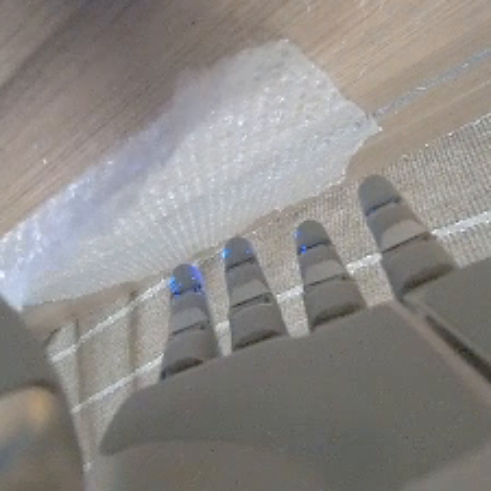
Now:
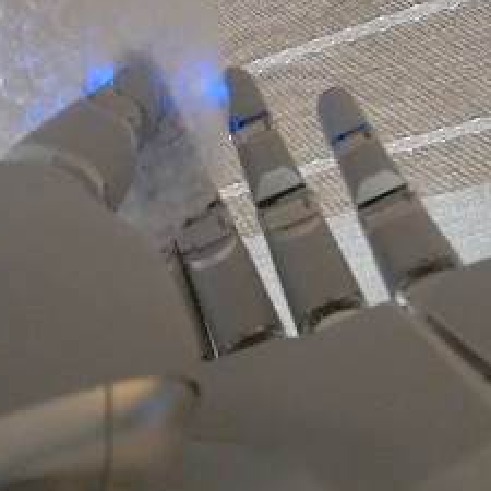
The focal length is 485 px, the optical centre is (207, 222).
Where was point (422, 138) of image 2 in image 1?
out of view
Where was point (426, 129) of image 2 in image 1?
out of view
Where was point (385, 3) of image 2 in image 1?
out of view
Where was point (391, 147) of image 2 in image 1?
out of view
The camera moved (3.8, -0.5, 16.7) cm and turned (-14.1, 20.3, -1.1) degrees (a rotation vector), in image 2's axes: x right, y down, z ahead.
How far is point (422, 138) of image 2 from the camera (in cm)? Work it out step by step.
Match in image 1: out of view, so can't triangulate
Depth by eye ~ 47.7 cm
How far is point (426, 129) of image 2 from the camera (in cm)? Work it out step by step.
Match in image 1: out of view, so can't triangulate
Depth by eye ~ 47.4 cm
